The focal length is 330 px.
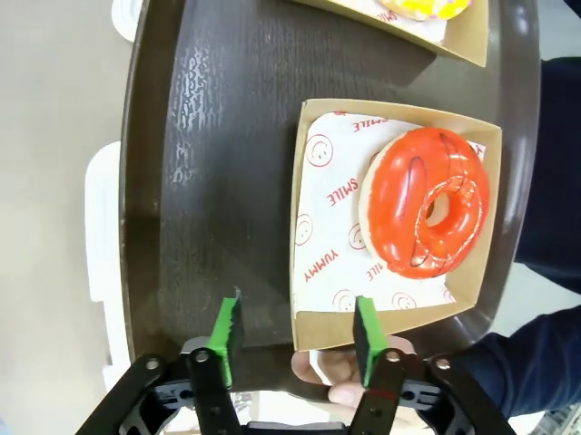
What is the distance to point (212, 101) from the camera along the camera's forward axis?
0.158 meters

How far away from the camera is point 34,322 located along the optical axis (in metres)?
0.329

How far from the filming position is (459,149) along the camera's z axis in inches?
6.46

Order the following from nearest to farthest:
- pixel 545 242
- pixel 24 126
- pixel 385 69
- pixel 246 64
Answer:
1. pixel 246 64
2. pixel 385 69
3. pixel 24 126
4. pixel 545 242

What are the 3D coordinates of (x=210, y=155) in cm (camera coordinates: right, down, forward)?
(-4.2, -3.6, 16.5)

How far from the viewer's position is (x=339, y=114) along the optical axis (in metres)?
0.166

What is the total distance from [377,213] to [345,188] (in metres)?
0.023

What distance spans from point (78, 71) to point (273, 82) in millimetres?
272

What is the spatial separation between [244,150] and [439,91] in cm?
13.7

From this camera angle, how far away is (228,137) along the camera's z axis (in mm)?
166

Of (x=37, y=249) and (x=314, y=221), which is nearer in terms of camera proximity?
(x=314, y=221)

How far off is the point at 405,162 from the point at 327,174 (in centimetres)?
4.2

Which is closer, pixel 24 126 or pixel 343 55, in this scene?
pixel 343 55

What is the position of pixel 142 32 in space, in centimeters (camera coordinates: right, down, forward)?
(-6.5, -8.5, 11.7)

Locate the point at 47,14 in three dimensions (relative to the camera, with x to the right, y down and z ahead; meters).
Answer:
(-0.286, -0.247, 0.248)

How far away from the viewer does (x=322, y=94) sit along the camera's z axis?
17.5cm

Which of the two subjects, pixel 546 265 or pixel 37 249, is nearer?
pixel 37 249

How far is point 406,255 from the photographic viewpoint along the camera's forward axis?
6.80 inches

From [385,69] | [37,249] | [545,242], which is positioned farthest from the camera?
[545,242]

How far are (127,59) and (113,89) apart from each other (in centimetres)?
3.7

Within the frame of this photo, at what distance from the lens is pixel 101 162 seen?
29.5 centimetres

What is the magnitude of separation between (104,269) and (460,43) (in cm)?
39.7

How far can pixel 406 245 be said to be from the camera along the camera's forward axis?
0.170 metres
